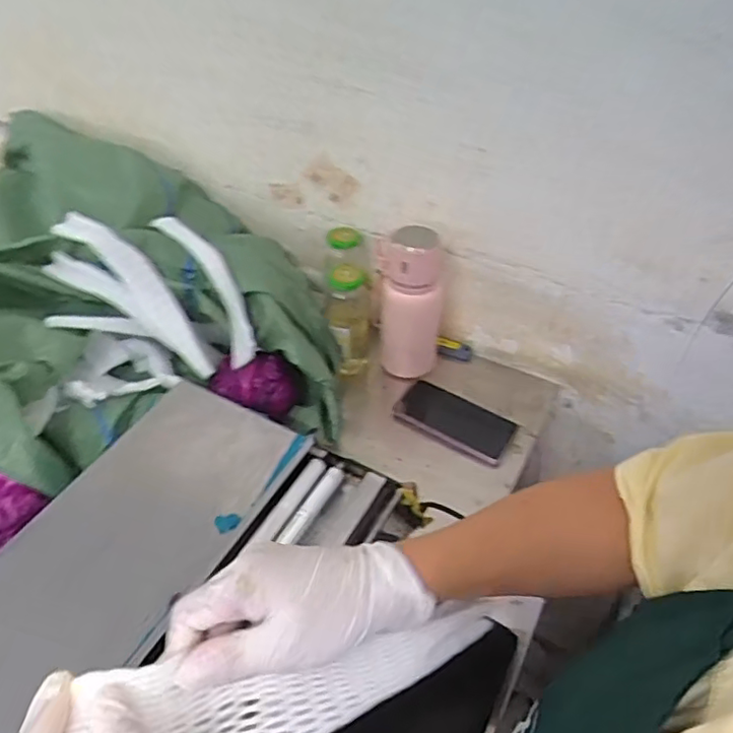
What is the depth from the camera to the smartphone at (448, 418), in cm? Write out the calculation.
Edge pixels: (401, 396), (508, 447)
Actual span across the view ≈ 15.9 cm
Span in pixels = sqrt((508 - 401)^2 + (447 - 396)^2) = 119 px
Focal length ≈ 620 px
Depth = focal length * actual span / span in pixels = 620 * 15.9 / 119 = 82.8 cm
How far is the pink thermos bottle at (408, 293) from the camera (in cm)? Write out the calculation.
Edge pixels: (412, 225), (412, 379)
Actual span across the view ≈ 21.0 cm
Span in pixels = 379 - 225 = 154 px
Depth = focal length * actual span / span in pixels = 620 * 21.0 / 154 = 84.5 cm
